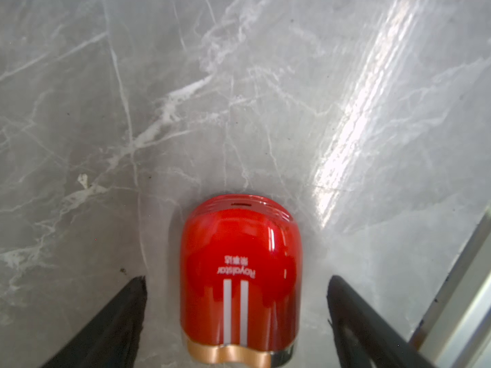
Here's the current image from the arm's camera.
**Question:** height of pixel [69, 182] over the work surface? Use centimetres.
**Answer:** It's 0.0 centimeters up.

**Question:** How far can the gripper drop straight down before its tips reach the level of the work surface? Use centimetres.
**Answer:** I'd estimate 3.0 centimeters.

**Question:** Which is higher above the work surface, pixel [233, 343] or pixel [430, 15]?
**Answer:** Pixel [233, 343] is higher.

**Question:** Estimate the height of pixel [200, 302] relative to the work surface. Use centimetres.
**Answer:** Its height is 3.1 centimeters.

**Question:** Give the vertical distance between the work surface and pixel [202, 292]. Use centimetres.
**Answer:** It's 3.1 centimeters up.

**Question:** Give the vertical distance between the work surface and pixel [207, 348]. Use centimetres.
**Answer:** Its height is 3.4 centimeters.

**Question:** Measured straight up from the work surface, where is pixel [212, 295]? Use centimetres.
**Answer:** Its height is 3.2 centimeters.

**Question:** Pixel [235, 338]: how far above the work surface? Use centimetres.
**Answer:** It's 3.4 centimeters up.

